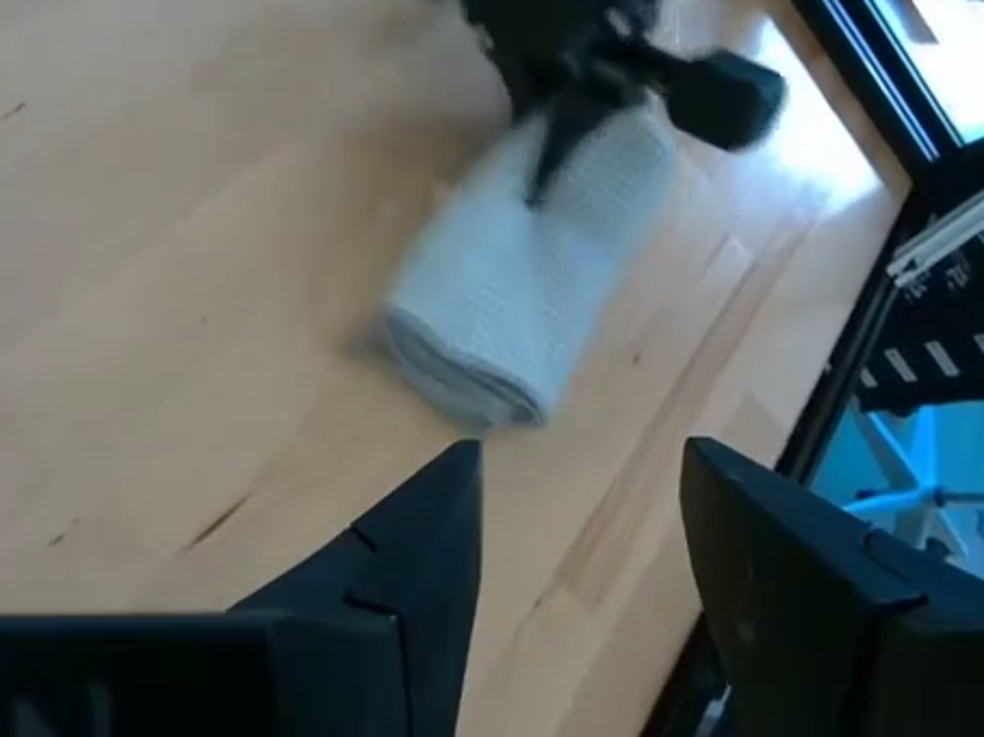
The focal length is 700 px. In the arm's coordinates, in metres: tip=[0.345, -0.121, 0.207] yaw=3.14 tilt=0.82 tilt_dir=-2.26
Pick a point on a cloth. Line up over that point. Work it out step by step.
Cloth: at (510, 278)
Going straight down, the gripper lands at: (239, 509)
Error right in the picture ≈ 0.107 m
Error up in the picture ≈ 0.108 m
Picture right, in the arm's axes = (cos(yaw), sin(yaw)) = (cos(3.14), sin(3.14)) = (-1.000, 0.002)
Picture up, in the arm's axes = (-sin(yaw), cos(yaw)) = (-0.002, -1.000)
Move = error right × picture right + error up × picture up = 0.107 × (-1.000, 0.002) + 0.108 × (-0.002, -1.000) = (-0.107, -0.108) m
Target = tip + move = (0.345, -0.121) + (-0.107, -0.108) = (0.238, -0.229) m
Length of the move = √((-0.107)² + (-0.108)²) = 0.152 m
Already lined up (within 0.02 m)? 0.152 ≥ 0.02, so no
